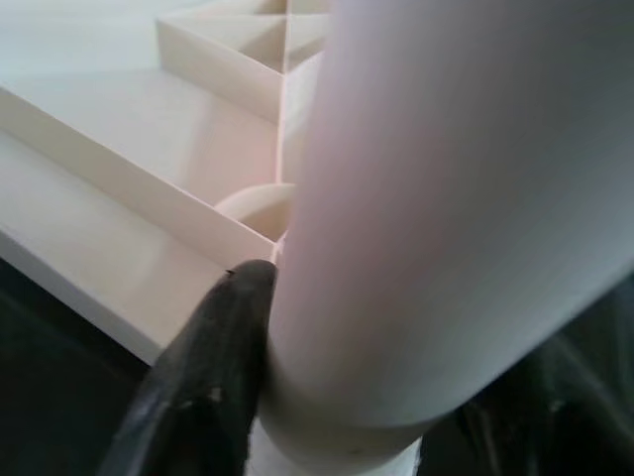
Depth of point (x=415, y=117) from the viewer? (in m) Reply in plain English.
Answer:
Maybe 0.050 m.
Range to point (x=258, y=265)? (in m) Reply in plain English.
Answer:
0.078 m or so.
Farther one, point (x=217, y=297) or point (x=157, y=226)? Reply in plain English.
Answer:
Farther: point (x=157, y=226)
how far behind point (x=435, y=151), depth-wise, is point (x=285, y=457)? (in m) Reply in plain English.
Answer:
Approximately 0.024 m.
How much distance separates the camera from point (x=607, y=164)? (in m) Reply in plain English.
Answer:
Close to 0.047 m.
